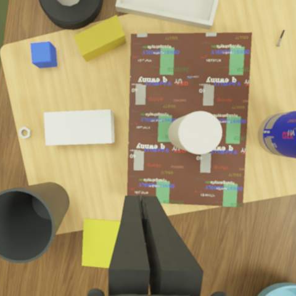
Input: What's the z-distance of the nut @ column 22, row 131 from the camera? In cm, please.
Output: 34.6 cm
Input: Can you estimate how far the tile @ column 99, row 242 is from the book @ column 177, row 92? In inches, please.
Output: 9.7 in
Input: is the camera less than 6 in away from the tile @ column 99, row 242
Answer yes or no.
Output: No
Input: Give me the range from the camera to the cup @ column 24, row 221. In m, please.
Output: 0.322 m
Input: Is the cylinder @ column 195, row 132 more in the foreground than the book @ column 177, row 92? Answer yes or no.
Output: Yes
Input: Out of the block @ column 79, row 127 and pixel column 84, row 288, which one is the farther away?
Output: Pixel column 84, row 288
